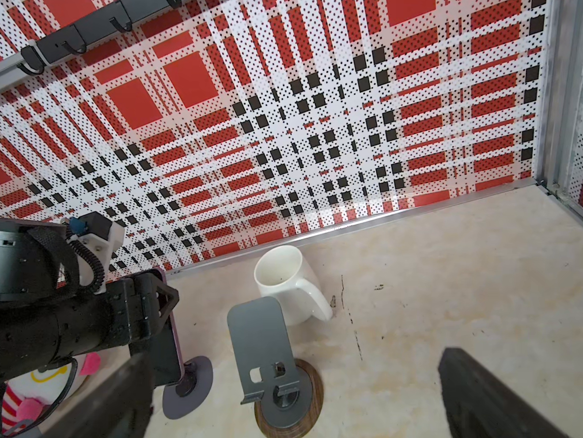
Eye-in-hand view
In this image, the depth of the point at (168, 74) is roughly 49.2 cm.
The distance between the lens and the point at (448, 408) is 9.4 cm.
The 3D distance between the point at (297, 291) and the point at (168, 74) comes to 39.4 cm.
The distance from the camera to the point at (297, 291) exceeds that to the point at (297, 405) by 5.8 cm.
The point at (100, 33) sits 41.8 cm from the camera.
